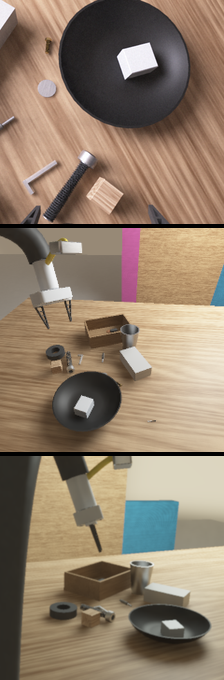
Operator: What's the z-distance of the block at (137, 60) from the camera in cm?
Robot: Roughly 34.2 centimeters
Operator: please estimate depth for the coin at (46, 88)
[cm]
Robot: Roughly 33.6 centimeters
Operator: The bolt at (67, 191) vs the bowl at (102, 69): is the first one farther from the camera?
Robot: No
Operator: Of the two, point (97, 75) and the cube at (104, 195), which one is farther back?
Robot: Point (97, 75)
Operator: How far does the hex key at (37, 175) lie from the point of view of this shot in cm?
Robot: Roughly 31.3 centimeters
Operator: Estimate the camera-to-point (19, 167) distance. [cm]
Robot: Roughly 31.4 centimeters
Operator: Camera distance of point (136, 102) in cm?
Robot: Roughly 36.1 centimeters
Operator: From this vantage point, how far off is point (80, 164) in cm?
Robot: Roughly 32.0 centimeters
